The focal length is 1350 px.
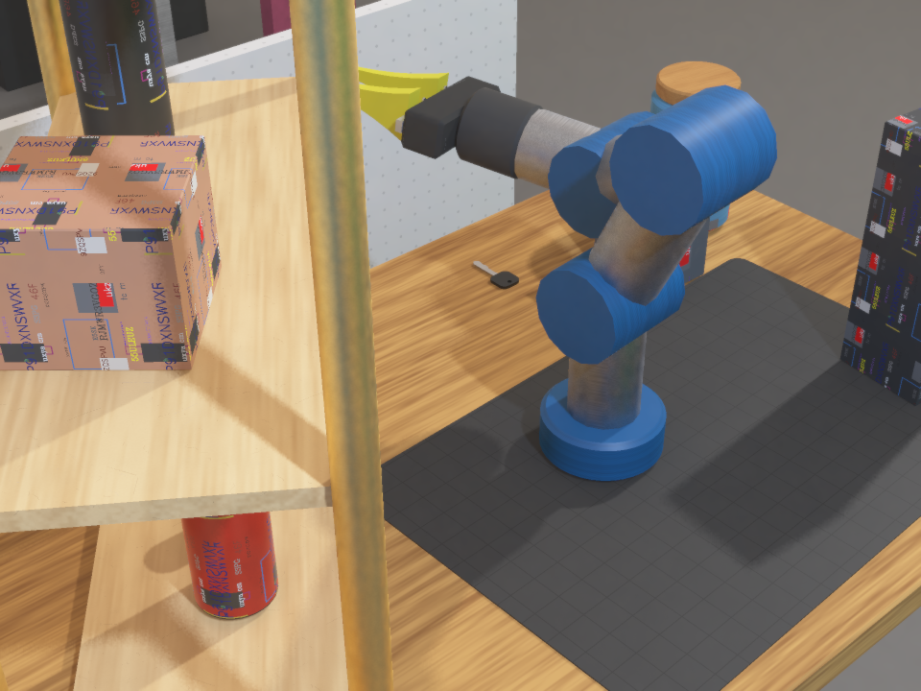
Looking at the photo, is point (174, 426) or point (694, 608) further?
point (694, 608)

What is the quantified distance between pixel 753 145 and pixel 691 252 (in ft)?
1.180

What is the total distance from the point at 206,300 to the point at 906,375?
58.4 cm

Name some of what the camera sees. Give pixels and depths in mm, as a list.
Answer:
- box (106,252): 592 mm

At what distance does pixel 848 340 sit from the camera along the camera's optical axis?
1.057m

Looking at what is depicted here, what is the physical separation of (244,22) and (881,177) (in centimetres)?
328.9

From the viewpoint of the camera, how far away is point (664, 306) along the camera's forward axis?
90.3 centimetres

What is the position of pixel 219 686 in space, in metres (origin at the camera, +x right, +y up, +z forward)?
(-0.142, -0.201, 0.795)

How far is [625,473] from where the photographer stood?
3.115 ft

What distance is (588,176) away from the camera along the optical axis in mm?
929

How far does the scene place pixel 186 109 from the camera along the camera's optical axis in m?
0.858

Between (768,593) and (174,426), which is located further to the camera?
(768,593)

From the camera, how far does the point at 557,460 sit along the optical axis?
959 mm

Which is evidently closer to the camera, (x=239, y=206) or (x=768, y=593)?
(x=239, y=206)

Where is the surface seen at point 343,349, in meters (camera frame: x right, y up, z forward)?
(-0.044, -0.002, 0.510)

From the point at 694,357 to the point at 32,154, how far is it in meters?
0.593

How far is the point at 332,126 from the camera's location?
45.6 centimetres

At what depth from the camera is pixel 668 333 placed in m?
1.105
